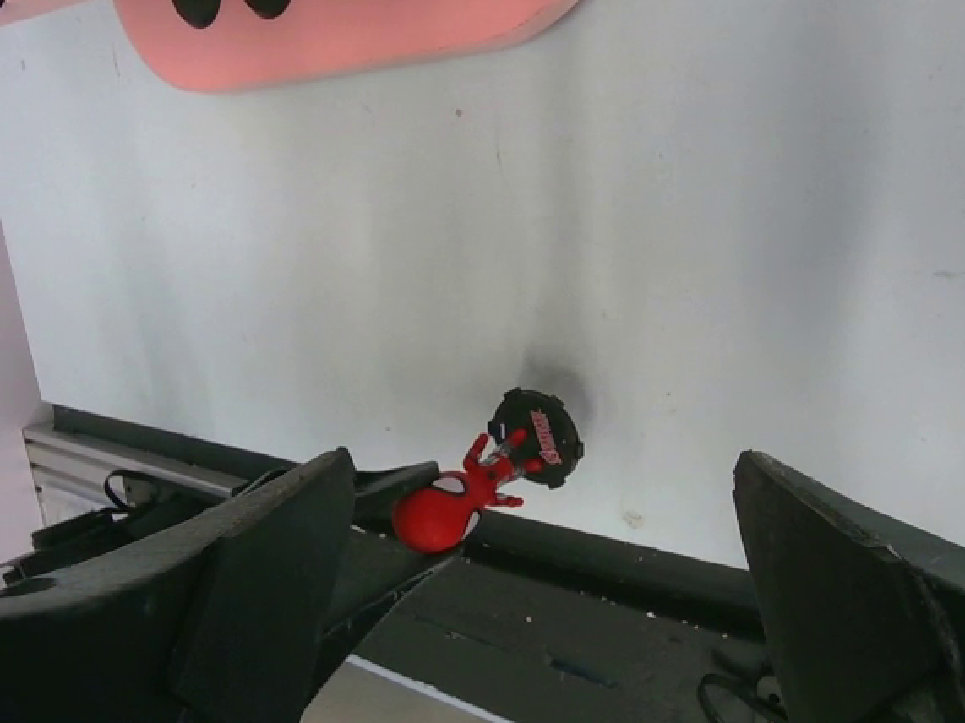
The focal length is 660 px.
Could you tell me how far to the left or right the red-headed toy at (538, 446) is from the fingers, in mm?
left 4 millimeters

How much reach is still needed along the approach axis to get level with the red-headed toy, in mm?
113 millimeters

